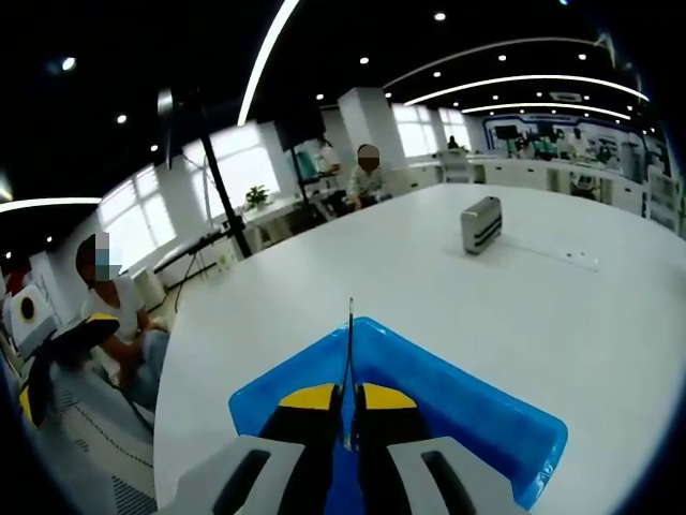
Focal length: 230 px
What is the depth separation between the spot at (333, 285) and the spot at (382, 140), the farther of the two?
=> 322.7 centimeters.
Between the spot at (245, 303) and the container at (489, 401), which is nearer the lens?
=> The container at (489, 401).
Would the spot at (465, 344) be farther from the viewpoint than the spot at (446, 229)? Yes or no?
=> No.
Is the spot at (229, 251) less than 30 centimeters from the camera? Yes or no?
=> No.
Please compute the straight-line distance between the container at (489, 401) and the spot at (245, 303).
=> 37.7 centimeters.
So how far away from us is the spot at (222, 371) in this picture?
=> 22.2 centimeters.
